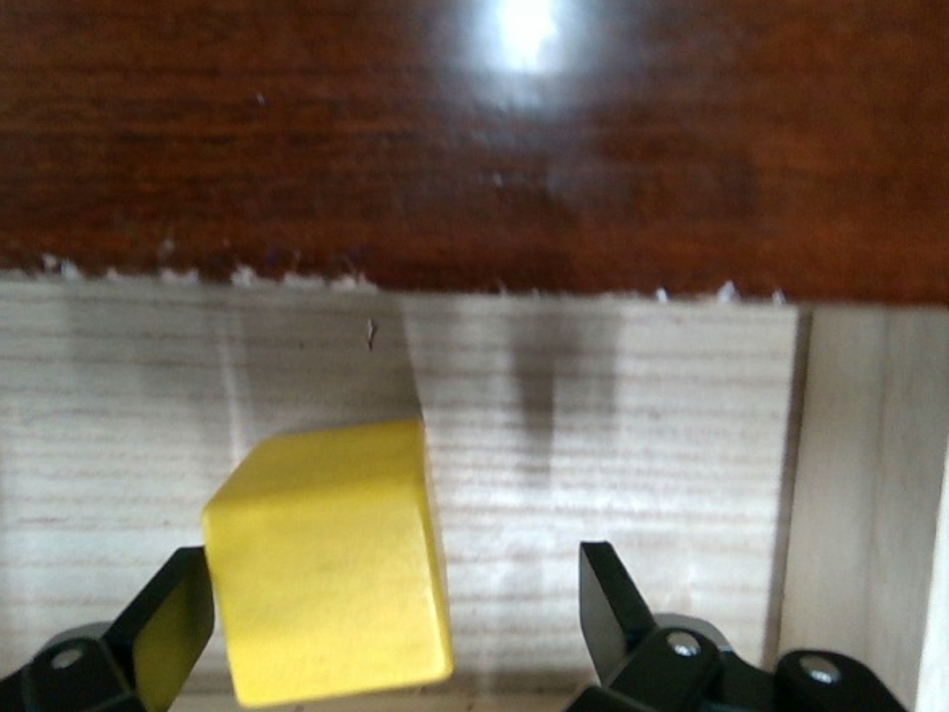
The left/right displacement of the yellow block relative to the tool tip is 1 centimeter to the left.
The depth of the yellow block is 13 centimeters.
